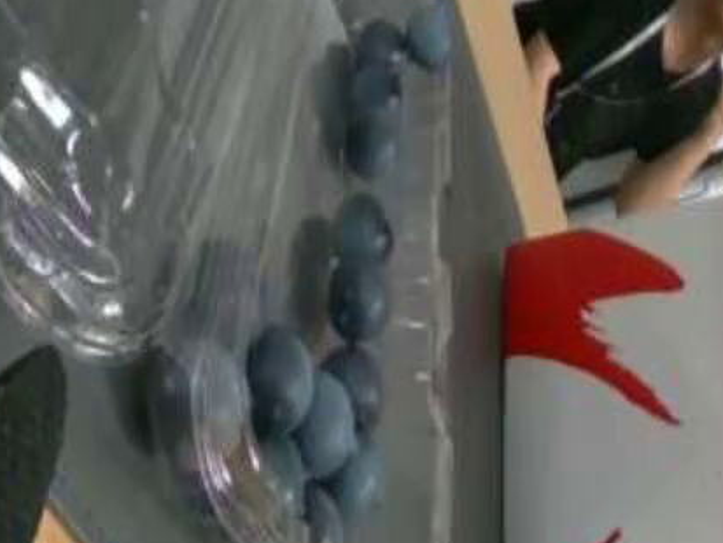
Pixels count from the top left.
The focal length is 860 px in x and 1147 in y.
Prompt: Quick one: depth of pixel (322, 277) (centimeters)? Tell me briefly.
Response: The range from the camera to pixel (322, 277) is 25.2 centimeters.

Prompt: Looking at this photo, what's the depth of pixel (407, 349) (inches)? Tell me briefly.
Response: Pixel (407, 349) appears at a camera distance of 9.5 inches.

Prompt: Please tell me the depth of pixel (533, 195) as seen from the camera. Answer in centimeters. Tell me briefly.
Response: From the lens, pixel (533, 195) is about 66.5 centimeters away.

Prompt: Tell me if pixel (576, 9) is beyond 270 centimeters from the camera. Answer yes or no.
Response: No

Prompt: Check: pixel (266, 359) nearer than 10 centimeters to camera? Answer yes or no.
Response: No

